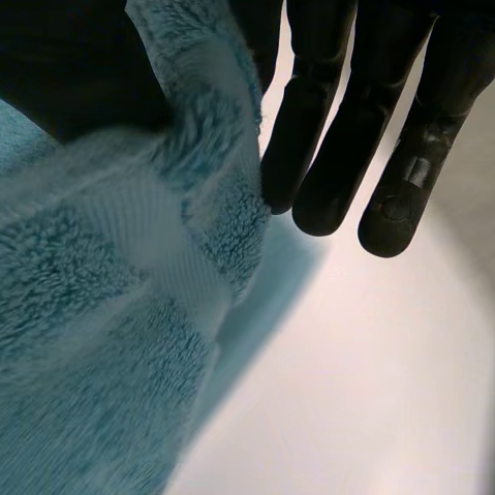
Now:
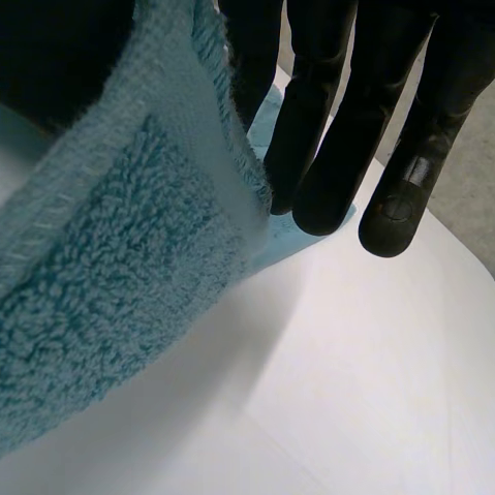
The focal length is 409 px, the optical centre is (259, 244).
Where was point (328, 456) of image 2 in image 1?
[259, 476]
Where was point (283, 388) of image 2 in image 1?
[238, 413]
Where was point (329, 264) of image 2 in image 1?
[327, 301]
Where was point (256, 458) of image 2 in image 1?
[195, 467]
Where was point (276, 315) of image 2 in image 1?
[254, 348]
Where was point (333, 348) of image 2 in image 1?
[299, 384]
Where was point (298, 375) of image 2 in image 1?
[256, 404]
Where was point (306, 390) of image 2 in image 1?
[259, 418]
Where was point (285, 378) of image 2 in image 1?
[243, 406]
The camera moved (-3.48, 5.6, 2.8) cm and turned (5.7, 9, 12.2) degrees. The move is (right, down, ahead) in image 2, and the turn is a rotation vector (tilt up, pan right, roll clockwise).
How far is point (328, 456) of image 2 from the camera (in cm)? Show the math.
Same point in image 1: (259, 476)
Lens distortion: small
Without the rotation = (259, 476) rotated by (-5.7, -9, -12.2) degrees = (250, 535)
Parallax in y = 535 - 456 = 79 px
Pixels from centre = 535 - 244 = 291 px
Depth = (focal length * move down - pixels from centre * move ahead) / parallax = (409 * 5.6 - 291 * 2.8) / 79 = (2290.4 - 814.8) / 79 = 1475.6 / 79 = 18.7 cm
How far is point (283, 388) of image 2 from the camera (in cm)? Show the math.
Same point in image 1: (238, 413)
Lens distortion: small
Without the rotation = (238, 413) rotated by (-5.7, -9, -12.2) degrees = (214, 473)
Parallax in y = 473 - 388 = 85 px
Pixels from centre = 473 - 244 = 229 px
Depth = (focal length * move down - pixels from centre * move ahead) / parallax = (409 * 5.6 - 229 * 2.8) / 85 = (2290.4 - 641.2) / 85 = 1649.2 / 85 = 19.4 cm
